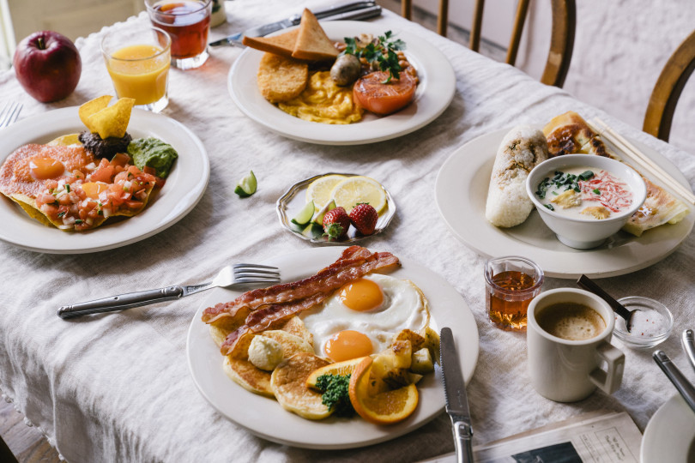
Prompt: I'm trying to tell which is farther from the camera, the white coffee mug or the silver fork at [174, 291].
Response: the silver fork

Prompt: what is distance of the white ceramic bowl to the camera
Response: 0.979m

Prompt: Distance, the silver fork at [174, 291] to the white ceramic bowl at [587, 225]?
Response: 0.402m

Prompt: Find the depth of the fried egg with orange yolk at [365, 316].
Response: 0.939m

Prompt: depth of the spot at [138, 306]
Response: 0.985m

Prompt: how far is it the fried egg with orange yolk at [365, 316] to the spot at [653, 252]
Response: 0.291m

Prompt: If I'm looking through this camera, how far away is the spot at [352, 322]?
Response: 0.932m

